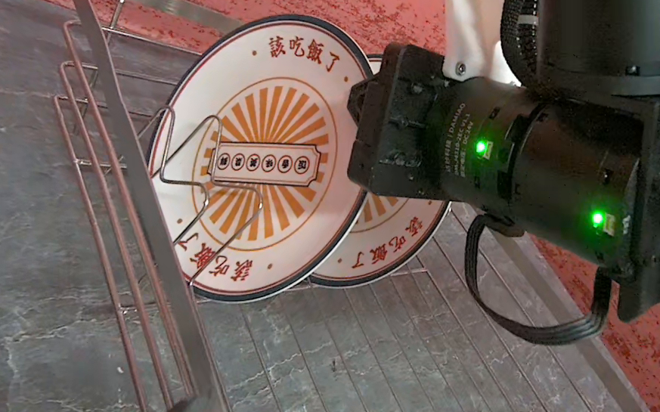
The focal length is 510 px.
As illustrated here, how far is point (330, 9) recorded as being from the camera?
642mm

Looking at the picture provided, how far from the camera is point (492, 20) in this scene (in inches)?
9.29

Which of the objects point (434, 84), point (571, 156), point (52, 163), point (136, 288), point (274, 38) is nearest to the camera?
point (571, 156)

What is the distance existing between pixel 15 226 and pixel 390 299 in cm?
28.0

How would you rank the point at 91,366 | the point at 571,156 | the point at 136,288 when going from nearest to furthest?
the point at 571,156 → the point at 91,366 → the point at 136,288

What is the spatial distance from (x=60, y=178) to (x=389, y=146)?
0.263 meters

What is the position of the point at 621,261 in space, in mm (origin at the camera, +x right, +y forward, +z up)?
(97, 156, -18)

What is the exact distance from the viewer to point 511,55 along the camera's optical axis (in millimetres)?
195

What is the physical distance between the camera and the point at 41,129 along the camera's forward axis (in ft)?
1.366

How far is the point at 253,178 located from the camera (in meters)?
0.362

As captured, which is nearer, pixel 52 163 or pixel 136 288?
pixel 136 288

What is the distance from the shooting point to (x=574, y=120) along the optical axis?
16.6 cm

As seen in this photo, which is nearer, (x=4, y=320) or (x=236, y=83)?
(x=4, y=320)

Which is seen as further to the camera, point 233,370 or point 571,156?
point 233,370

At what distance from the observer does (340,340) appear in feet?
1.397

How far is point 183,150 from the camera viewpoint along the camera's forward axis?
393 mm

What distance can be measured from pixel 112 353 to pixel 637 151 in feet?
0.974

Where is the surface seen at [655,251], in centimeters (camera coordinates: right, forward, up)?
(10.9, 15.5, -1.5)

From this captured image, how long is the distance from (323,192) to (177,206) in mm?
110

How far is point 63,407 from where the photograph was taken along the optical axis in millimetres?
305

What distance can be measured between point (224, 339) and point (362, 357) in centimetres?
10.9

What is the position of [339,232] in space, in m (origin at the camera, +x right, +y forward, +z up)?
(0.008, 0.303, -0.013)

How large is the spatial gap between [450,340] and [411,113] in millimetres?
324
